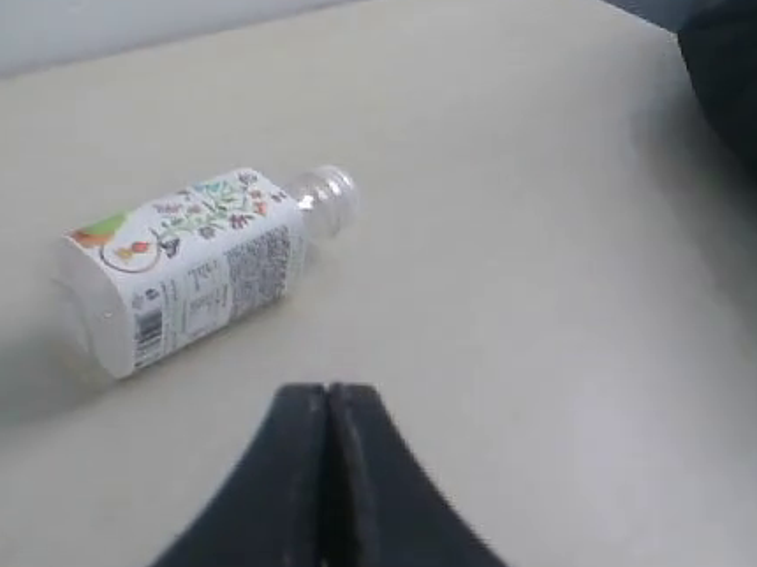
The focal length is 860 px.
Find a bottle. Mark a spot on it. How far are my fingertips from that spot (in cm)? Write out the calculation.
Where the fingertips would meet: pixel (337, 447), depth ≈ 12.0 cm
Bottle: pixel (159, 273), depth ≈ 38.6 cm
Ahead = object depth - fingertip depth = 38.6 - 12.0 = 26.6 cm
Right of the fingertips ≈ -7.6 cm
Down from the fingertips ≈ -0.6 cm
Distance = sqrt(ahead^2 + right^2 + down^2) = sqrt(26.6^2 + (-7.6)^2 + (-0.6)^2) = 27.7 cm
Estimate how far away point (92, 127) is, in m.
0.587
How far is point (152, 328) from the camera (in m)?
0.389
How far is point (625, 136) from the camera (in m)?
0.676
